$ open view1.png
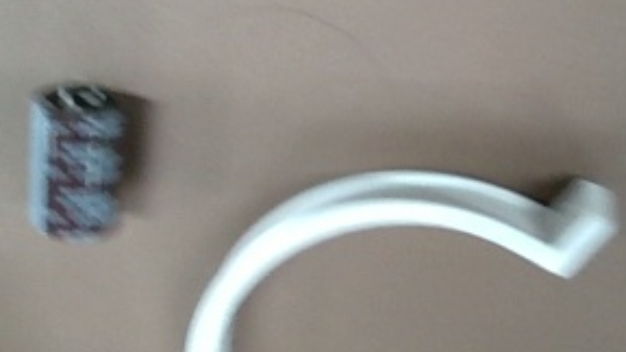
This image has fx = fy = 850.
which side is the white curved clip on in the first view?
Right.
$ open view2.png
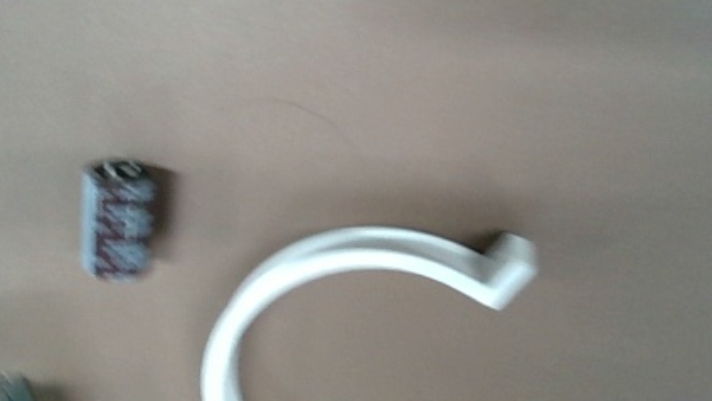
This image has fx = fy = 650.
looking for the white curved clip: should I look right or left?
Right.
